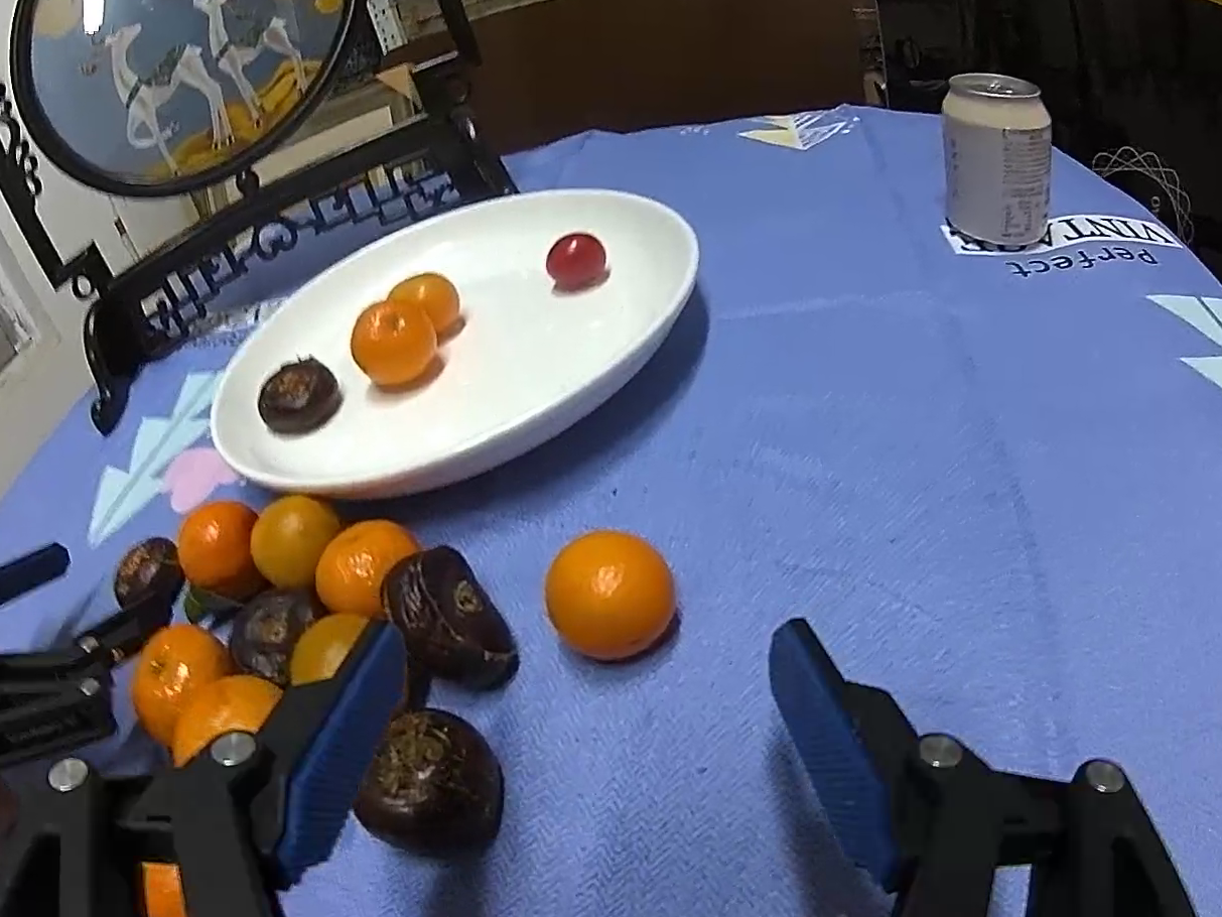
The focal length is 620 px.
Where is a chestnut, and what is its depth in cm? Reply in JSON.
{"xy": [431, 794], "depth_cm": 13.3}
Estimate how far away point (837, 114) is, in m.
0.453
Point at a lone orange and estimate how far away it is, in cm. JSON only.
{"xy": [611, 596], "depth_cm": 15.6}
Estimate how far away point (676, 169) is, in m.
0.433
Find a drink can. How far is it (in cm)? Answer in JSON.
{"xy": [998, 157], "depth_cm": 23.4}
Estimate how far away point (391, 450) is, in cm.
25.9
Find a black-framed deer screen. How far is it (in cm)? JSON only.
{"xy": [182, 16], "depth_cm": 29.1}
